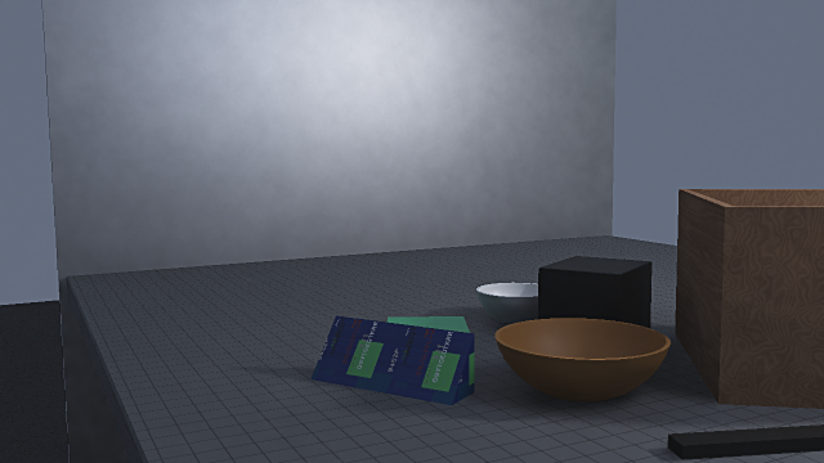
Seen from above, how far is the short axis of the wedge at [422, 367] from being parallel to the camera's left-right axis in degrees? 58
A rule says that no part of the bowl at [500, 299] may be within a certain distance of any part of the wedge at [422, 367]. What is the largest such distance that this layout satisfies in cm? 19.8
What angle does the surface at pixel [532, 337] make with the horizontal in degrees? 63
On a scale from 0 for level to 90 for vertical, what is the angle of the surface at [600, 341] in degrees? 58
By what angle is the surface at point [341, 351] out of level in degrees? 52
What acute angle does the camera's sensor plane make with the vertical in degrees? 6
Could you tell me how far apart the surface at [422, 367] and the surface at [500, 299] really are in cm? 22.2
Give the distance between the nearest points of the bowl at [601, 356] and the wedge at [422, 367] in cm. 1.6
